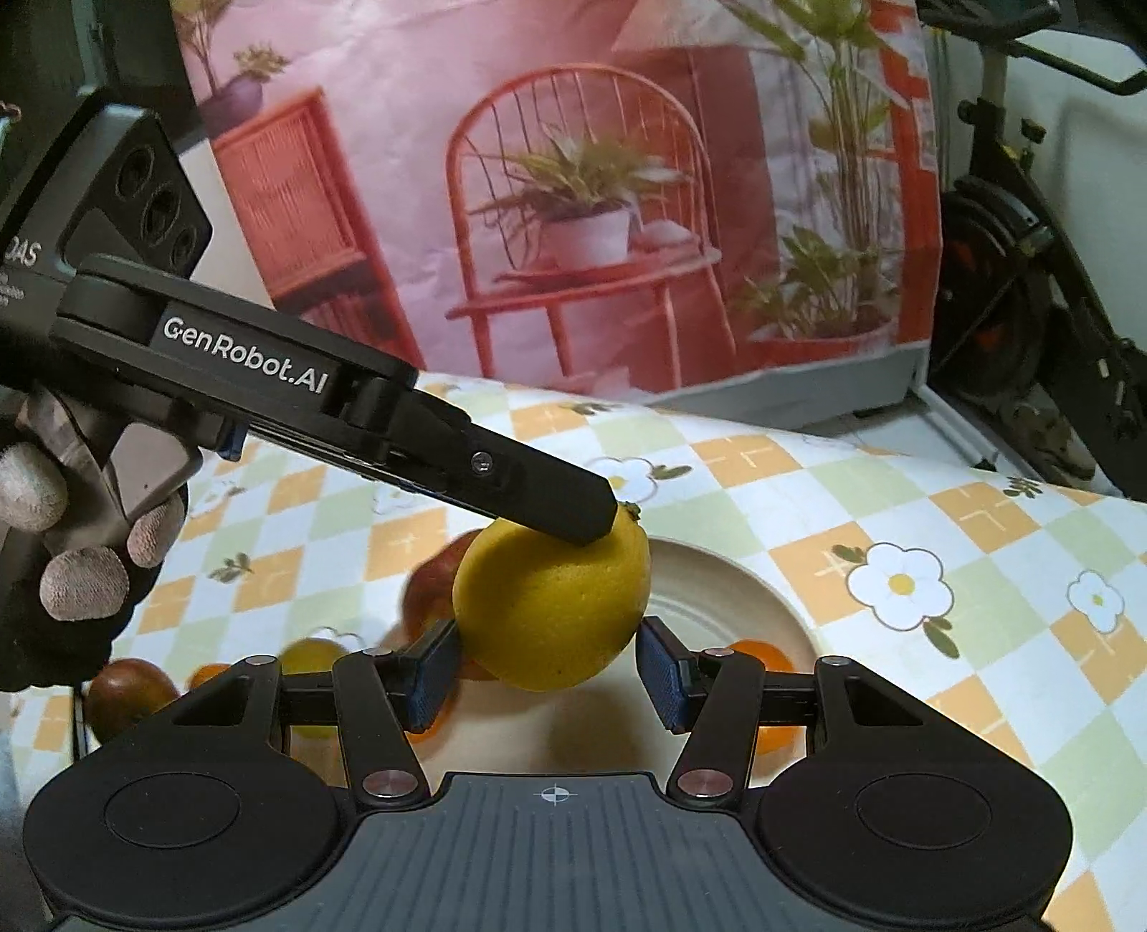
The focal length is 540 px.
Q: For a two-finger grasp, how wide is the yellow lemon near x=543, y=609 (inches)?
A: 1.9 inches
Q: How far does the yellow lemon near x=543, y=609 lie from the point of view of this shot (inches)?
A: 4.7 inches
